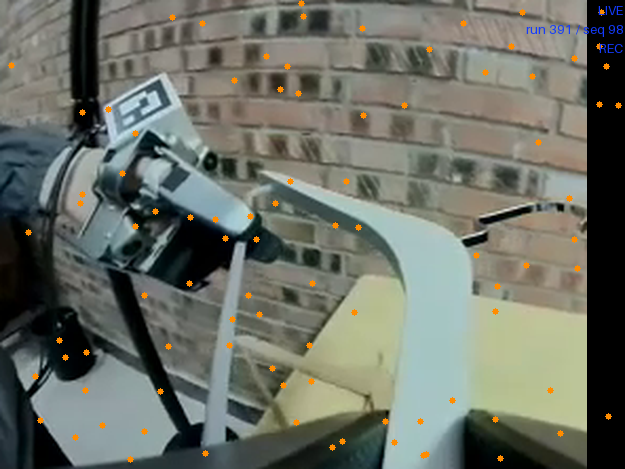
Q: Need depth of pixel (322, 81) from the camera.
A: Pixel (322, 81) is at a depth of 578mm.
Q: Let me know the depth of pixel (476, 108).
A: Pixel (476, 108) is at a depth of 449mm.
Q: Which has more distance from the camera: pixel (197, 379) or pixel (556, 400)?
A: Checking pixel (556, 400) against pixel (197, 379), the farther from the camera turns out to be pixel (197, 379).
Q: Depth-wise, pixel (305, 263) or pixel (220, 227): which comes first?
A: Depth-wise, of pixel (305, 263) and pixel (220, 227), the nearer is pixel (220, 227).
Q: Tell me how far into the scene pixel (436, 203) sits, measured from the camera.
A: Pixel (436, 203) has a depth from the camera of 543mm.
